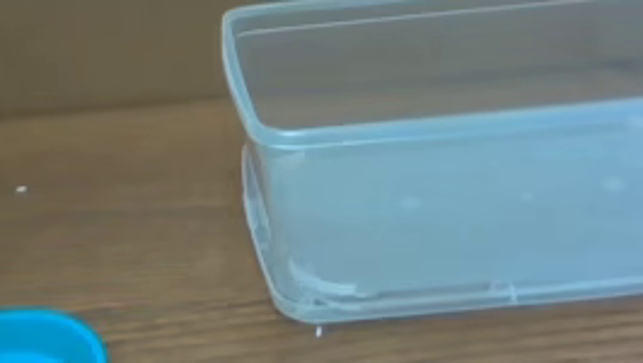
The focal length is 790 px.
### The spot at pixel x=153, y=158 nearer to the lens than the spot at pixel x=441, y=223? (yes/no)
no

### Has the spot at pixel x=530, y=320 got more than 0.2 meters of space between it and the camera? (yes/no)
yes

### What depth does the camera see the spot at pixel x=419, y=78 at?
0.524 meters

